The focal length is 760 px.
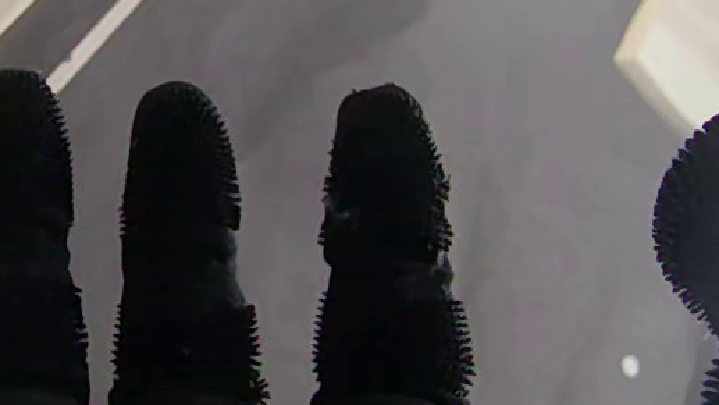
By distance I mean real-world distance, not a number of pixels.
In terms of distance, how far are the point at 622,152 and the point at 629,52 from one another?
117 millimetres

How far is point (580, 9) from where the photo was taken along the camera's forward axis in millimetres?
871

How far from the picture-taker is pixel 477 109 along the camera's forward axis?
0.77 metres

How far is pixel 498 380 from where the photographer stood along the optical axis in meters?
0.74

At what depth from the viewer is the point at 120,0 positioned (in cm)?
57.3

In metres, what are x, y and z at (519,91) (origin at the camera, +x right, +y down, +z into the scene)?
(0.153, -0.113, 0.806)

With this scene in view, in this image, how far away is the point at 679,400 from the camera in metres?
0.87

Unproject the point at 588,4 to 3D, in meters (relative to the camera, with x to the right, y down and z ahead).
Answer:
(0.242, -0.217, 0.881)

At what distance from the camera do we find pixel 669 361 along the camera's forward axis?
869 mm

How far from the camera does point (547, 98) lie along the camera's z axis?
0.83 meters

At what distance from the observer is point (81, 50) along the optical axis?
0.55m

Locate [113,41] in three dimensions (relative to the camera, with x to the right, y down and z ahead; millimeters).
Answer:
(-192, -125, 566)

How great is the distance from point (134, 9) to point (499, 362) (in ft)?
1.47

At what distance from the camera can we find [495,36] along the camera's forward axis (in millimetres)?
799
